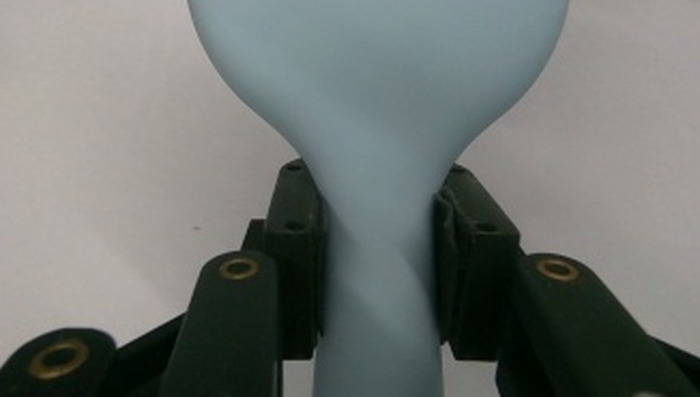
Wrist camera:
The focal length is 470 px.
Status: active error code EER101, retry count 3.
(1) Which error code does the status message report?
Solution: EER101
(2) Tell me if pixel column 99, row 237 is farther away than the point near column 374, row 89.
Solution: yes
(3) Compute the norm of the vector from the point near column 374, row 89 to pixel column 138, row 196.
Solution: roughly 5.5 inches
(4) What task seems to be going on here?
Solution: Gripping a light blue object
(5) Tell me if pixel column 366, row 363 is nearer to the camera than 5 inches.
Solution: yes
(6) Quick one: depth of pixel column 666, row 177?
Solution: roughly 6.9 inches
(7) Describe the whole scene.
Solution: Two black gripper jaws with brass-coloured rings at their joints are closed around the narrow neck of a light blue object. The object widens into a rounded shape that runs off the top of the picture. The background is a plain, pale grey surface.
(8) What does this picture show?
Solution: A black robotic gripper is holding the narrow part of a smooth light blue object in front of a plain pale surface.
